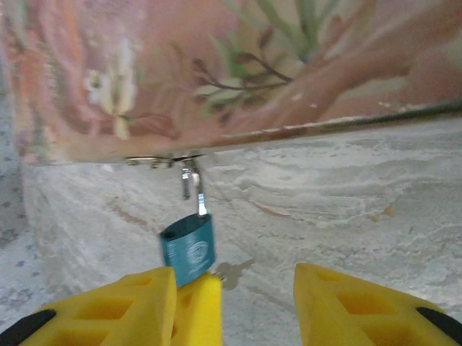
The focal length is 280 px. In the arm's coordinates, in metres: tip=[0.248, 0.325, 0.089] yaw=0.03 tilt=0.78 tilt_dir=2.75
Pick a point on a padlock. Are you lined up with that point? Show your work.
Padlock: at (186, 241)
Going straight down, the gripper lands at: (326, 224)
Offset right in the image ~ -0.027 m
Offset up in the image ~ 0.007 m, ignoring height (the point only appears below the landing spot because of the viewpoint)
Image right, in the arm's axes = (cos(yaw), sin(yaw)) = (cos(0.03), sin(0.03)) = (1.000, 0.030)
Image up, in the arm's axes = (-sin(yaw), cos(yaw)) = (-0.030, 1.000)
Move = offset right * image right + offset up * image up = -0.027 * (1.000, 0.030) + 0.007 * (-0.030, 1.000) = (-0.027, 0.006) m
Target = tip + move = (0.248, 0.325) + (-0.027, 0.006) = (0.221, 0.331) m
Distance to move = sqrt((-0.027)**2 + 0.006**2) = 0.028 m
Lined up (within 0.02 m)? 0.028 >= 0.02, so no
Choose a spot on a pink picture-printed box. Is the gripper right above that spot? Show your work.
Pink picture-printed box: at (116, 79)
Going straight down, the gripper lands at: (326, 224)
Offset right in the image ~ -0.041 m
Offset up in the image ~ 0.068 m
Image right, in the arm's axes = (cos(yaw), sin(yaw)) = (cos(0.03), sin(0.03)) = (1.000, 0.030)
Image up, in the arm's axes = (-sin(yaw), cos(yaw)) = (-0.030, 1.000)
Move = offset right * image right + offset up * image up = -0.041 * (1.000, 0.030) + 0.068 * (-0.030, 1.000) = (-0.043, 0.067) m
Target = tip + move = (0.248, 0.325) + (-0.043, 0.067) = (0.205, 0.392) m
Distance to move = sqrt((-0.043)**2 + 0.067**2) = 0.080 m
Lined up (within 0.02 m)? 0.080 >= 0.02, so no
